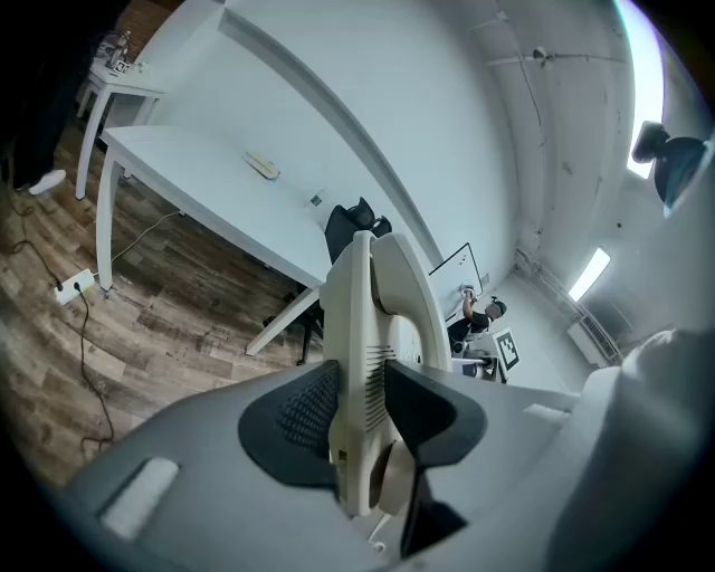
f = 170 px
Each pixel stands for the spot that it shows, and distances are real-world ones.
direct distance pixel (512, 223)–pixel (350, 184):
2.9 meters
distance pixel (403, 189) to pixel (310, 330):
1.5 meters
pixel (350, 184) camera depth:
1.4 meters
pixel (475, 364) → pixel (466, 279) length:
2.2 meters
